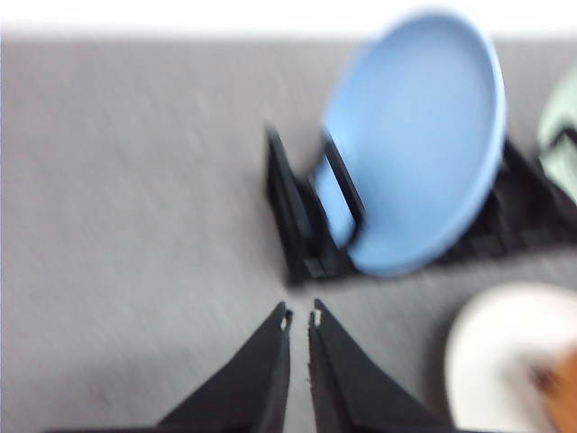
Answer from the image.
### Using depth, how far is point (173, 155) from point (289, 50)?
31.1 centimetres

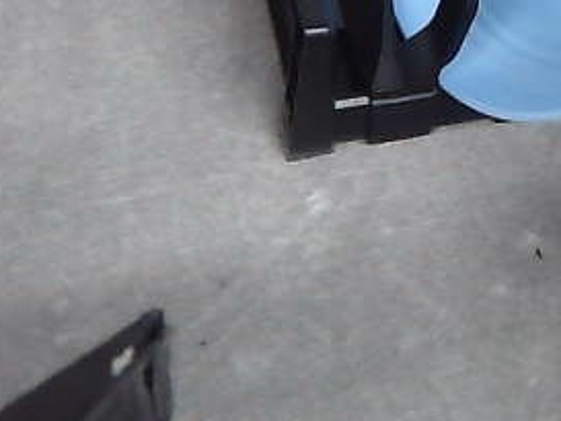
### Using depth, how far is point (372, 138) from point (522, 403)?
10.5 centimetres

